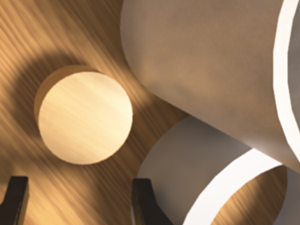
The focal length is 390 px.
(1) quick check: the cylinder near column 82, row 114 or the mug near column 246, row 33 closer to cam?
Solution: the mug
(2) The mug near column 246, row 33 is how far from pixel column 69, row 133?
Solution: 85 mm
(3) Let me know the depth of pixel column 69, row 133.
Solution: 151 mm
(4) Depth of pixel column 72, row 25 from the viewer?
Solution: 161 mm
(5) What is the depth value of pixel column 144, row 52?
Solution: 147 mm
